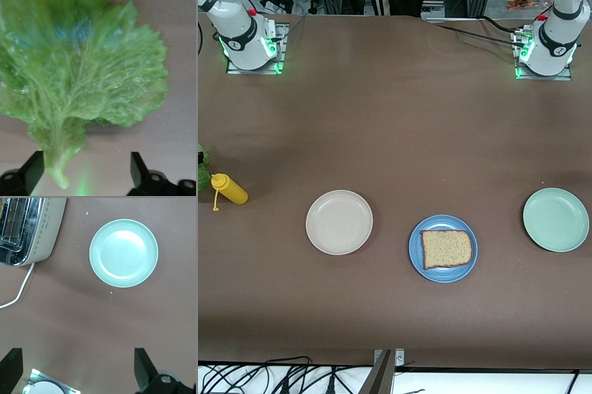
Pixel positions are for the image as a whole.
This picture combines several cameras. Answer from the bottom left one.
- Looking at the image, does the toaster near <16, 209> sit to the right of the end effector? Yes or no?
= No
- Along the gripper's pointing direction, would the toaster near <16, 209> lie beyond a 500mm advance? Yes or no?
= No
